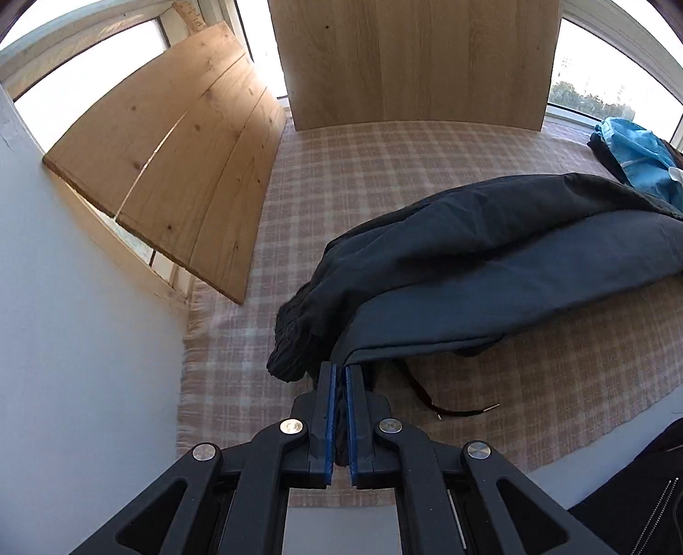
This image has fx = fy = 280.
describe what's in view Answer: A dark garment lies across a checked, fringed cloth, with a black gripper reaching in from the bottom. Wooden boards stand along the left and back in front of bright windows. There's a bright blue fabric item at the upper right and a black item with a zipper at the lower right.
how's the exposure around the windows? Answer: The windows are mostly blown out to white, while the area inside is still clear.
What's the depth of the checked cloth at 392,158 in this frame? Tell me briefly. Answer: 0.399 meters from the camera.
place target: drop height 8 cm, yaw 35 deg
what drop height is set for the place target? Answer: 8 cm
Distance, the point at 412,55 to the checked cloth at 392,158? Tell me briefly. Answer: Somewhere around 0.205 meters.
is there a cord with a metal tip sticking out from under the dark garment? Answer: Yes, a dark cord with a metal tip is sticking out below it.
